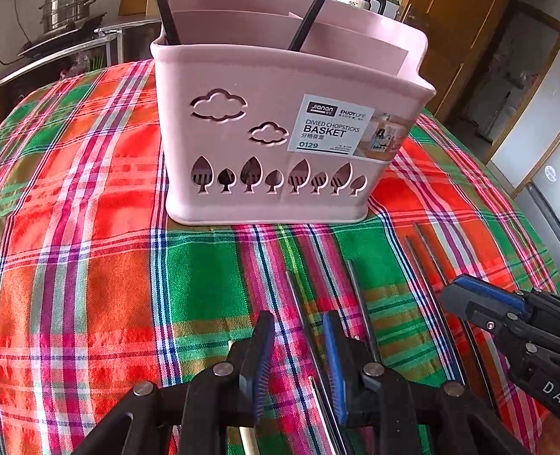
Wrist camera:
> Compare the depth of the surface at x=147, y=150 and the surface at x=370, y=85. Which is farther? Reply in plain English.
That would be the surface at x=147, y=150.
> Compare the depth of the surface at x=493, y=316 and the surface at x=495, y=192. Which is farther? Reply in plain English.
That would be the surface at x=495, y=192.
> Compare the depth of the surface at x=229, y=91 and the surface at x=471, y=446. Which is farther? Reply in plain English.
That would be the surface at x=229, y=91.
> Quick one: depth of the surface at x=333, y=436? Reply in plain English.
The surface at x=333, y=436 sits about 9.8 cm away.
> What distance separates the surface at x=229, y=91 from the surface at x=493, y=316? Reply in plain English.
It comes to 17.4 cm.
